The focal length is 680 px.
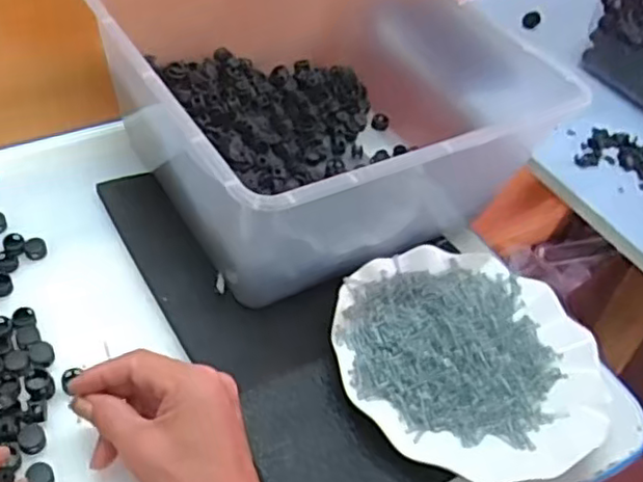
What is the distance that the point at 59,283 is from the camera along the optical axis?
502 mm

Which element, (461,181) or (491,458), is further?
(461,181)

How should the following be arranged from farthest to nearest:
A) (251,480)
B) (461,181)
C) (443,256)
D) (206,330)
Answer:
(461,181)
(443,256)
(206,330)
(251,480)

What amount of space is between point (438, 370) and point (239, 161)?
21.9 centimetres

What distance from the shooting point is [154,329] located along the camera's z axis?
1.602ft

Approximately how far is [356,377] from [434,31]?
36.8cm

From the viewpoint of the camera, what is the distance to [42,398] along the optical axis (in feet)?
1.40

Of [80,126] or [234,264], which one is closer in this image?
[234,264]

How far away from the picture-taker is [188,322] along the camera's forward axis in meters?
0.49

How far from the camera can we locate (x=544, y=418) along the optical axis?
0.47 meters

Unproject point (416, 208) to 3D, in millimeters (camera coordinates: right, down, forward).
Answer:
(77, -27, 577)

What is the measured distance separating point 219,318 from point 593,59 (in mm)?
476

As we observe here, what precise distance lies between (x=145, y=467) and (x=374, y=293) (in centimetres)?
21.5

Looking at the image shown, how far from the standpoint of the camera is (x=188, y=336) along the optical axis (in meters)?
0.49

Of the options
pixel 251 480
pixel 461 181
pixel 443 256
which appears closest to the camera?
pixel 251 480

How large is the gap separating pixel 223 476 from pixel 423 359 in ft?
0.55

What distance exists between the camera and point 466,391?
18.52 inches

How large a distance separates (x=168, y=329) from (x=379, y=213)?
7.53 inches

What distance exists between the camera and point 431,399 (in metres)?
0.46

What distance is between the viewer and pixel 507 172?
596 millimetres

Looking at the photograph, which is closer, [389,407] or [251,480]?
[251,480]

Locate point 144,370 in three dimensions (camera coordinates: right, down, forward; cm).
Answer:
(-10.2, 7.5, 38.1)

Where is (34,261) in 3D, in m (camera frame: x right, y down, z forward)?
(-0.224, 0.016, 0.508)
